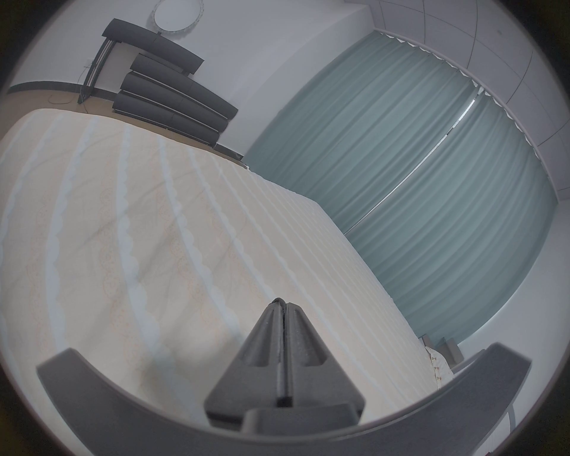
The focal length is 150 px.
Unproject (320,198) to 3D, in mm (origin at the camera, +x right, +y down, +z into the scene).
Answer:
(349, -286, 1466)

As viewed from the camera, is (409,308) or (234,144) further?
(234,144)

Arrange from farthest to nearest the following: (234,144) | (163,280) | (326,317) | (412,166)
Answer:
1. (234,144)
2. (412,166)
3. (326,317)
4. (163,280)

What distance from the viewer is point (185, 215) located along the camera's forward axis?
0.195 metres

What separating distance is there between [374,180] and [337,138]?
0.557 meters

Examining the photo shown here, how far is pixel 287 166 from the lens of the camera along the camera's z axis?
1.648 m

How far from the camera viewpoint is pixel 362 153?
1256mm

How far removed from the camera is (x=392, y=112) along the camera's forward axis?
1.054 meters

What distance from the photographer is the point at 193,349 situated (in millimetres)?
98

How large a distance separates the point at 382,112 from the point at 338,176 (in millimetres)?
805

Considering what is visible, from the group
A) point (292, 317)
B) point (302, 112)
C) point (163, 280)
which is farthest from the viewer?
point (302, 112)

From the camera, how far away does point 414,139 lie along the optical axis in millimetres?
992

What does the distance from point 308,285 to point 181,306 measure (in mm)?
228

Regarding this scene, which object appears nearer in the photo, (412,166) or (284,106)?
(412,166)

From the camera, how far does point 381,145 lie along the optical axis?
45.65 inches

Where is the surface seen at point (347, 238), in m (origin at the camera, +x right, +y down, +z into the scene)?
(0.576, 0.092, 1.337)

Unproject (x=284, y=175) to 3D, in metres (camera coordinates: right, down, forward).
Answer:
(0.005, -0.587, 1.660)

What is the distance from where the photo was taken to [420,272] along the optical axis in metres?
1.022

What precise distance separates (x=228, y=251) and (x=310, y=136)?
1693 mm

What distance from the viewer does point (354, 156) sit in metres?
1.294

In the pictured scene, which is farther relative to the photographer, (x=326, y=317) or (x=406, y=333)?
(x=406, y=333)

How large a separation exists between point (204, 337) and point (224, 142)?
2053 millimetres

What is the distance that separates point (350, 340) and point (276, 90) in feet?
7.162
